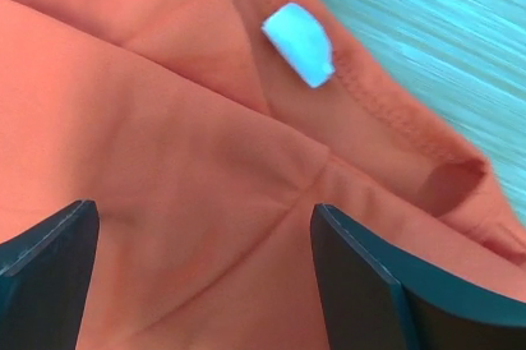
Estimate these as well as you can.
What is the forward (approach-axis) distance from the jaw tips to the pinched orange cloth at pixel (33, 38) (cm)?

about 4.4 cm

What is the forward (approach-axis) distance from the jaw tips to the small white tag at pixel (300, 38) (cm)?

about 4.3 cm

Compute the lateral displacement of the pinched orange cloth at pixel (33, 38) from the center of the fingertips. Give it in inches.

left: 2.0 in

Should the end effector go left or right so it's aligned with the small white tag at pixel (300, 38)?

right

